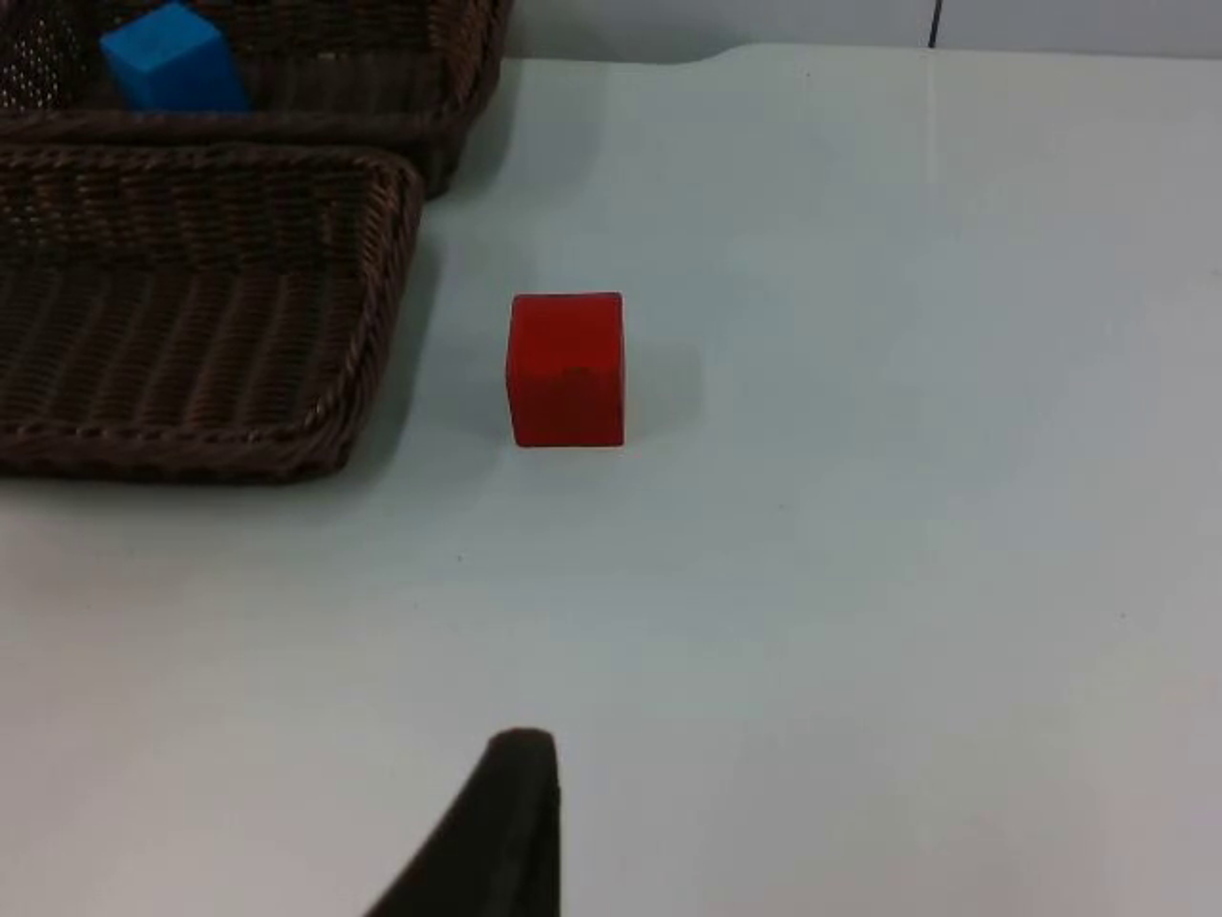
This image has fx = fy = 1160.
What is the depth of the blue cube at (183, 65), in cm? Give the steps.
Actual size ≈ 6.0 cm
Endpoints: (122, 90), (227, 49)
Size in the image = sqrt((227 - 122)^2 + (90 - 49)^2) = 113 px
Distance from the camera = focal length * actual size / size in the image = 1160 * 6.0 / 113 = 61.6 cm
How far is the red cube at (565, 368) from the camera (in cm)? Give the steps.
Actual size ≈ 6.6 cm
Endpoints: (565, 295), (565, 446)
Size in the image = 446 - 295 = 151 px
Distance from the camera = focal length * actual size / size in the image = 1160 * 6.6 / 151 = 50.7 cm
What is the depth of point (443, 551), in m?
0.485
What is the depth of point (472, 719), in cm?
43.4
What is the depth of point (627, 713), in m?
0.433
